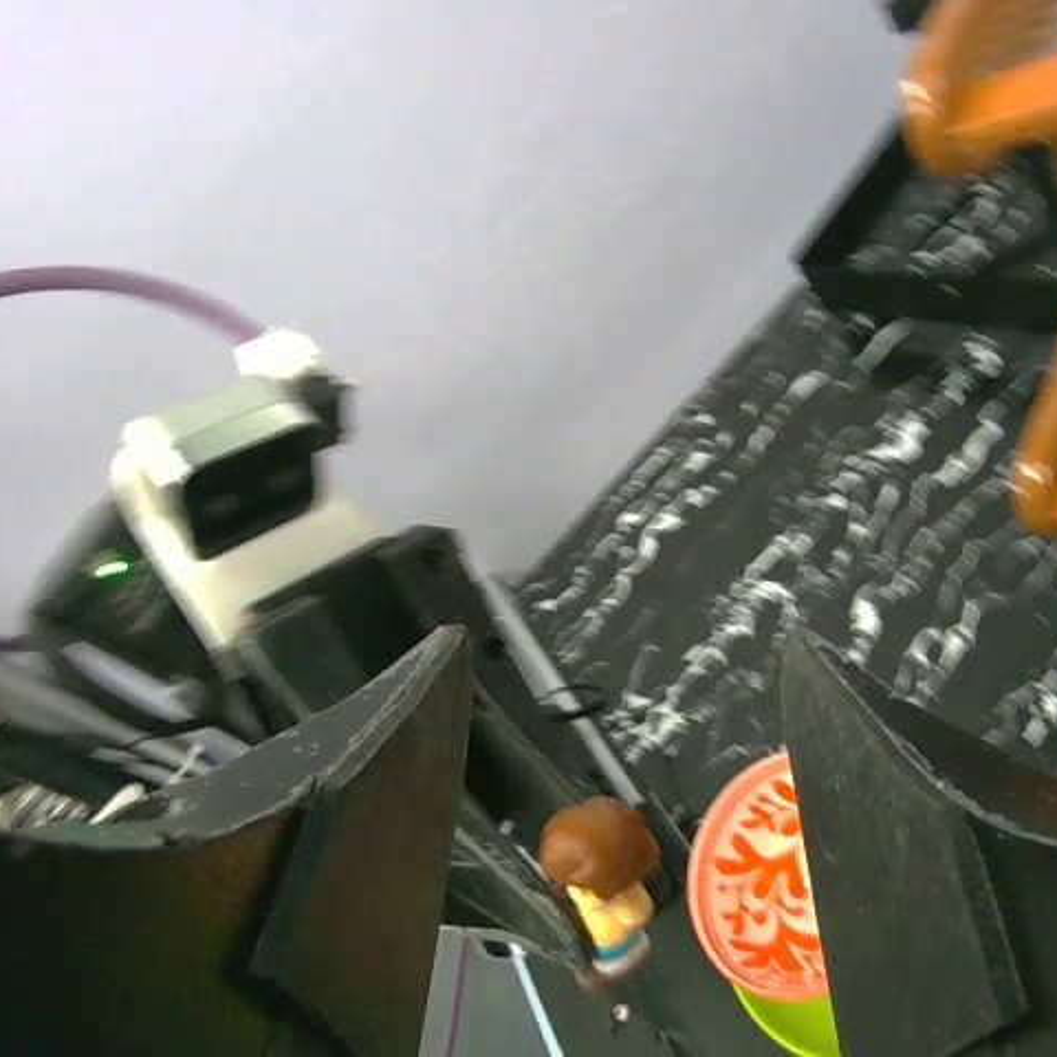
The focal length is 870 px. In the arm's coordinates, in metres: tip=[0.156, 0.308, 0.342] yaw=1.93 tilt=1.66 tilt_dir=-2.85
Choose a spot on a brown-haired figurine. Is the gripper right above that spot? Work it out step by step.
Brown-haired figurine: at (600, 853)
Where the gripper would land: right of the image
Offset right in the image ~ -0.045 m
Offset up in the image ~ -0.003 m
Image right, in the arm's axes = (cos(yaw), sin(yaw)) = (cos(1.93), sin(1.93)) = (-0.352, 0.936)
Image up, in the arm's axes = (-sin(yaw), cos(yaw)) = (-0.936, -0.352)
Move = offset right * image right + offset up * image up = -0.045 * (-0.352, 0.936) + (-0.003) * (-0.936, -0.352) = (0.019, -0.041) m
Target = tip + move = (0.156, 0.308) + (0.019, -0.041) = (0.175, 0.267) m
Distance to move = sqrt(0.019**2 + (-0.041)**2) = 0.045 m
Lined up (within 0.02 m)? 0.045 >= 0.02, so no
